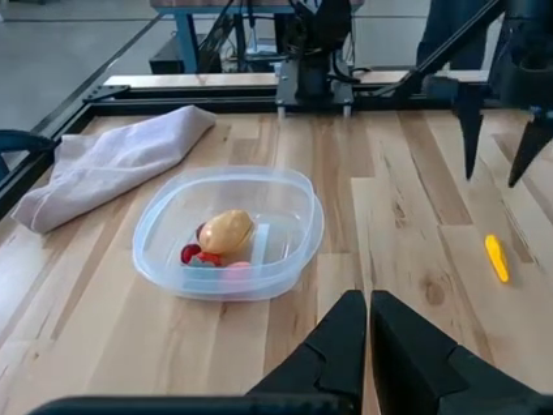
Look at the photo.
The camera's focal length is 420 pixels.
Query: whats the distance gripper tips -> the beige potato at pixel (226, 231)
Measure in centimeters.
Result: about 32 centimetres
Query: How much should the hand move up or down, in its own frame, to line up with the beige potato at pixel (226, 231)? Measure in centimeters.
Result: down by 8 centimetres
